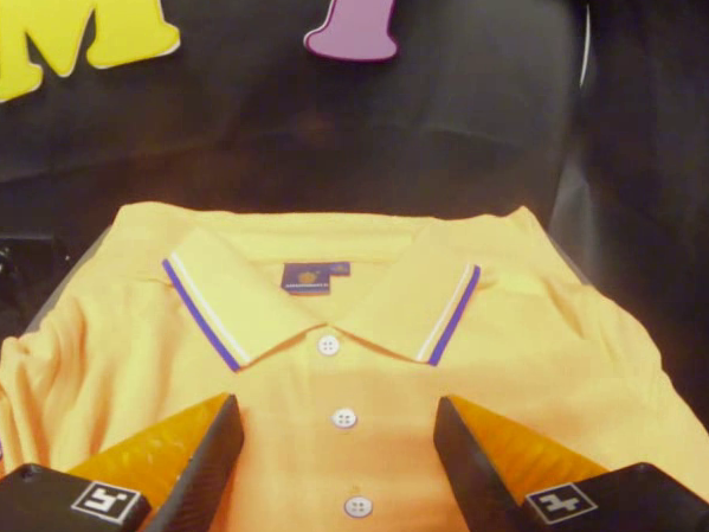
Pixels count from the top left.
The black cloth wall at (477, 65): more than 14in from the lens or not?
Yes.
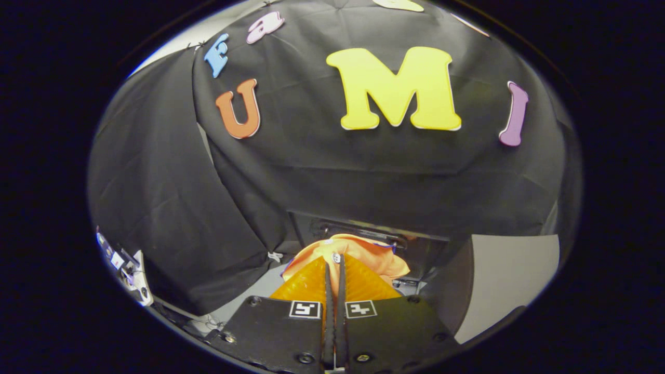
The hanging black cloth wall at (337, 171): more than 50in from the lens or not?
No.
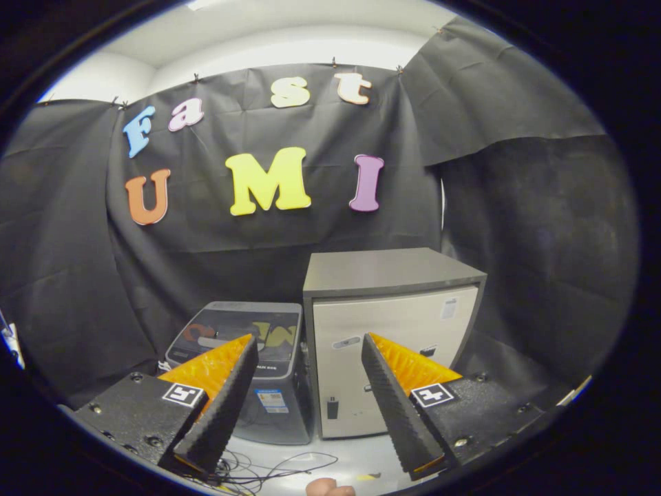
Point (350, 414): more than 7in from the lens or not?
Yes.
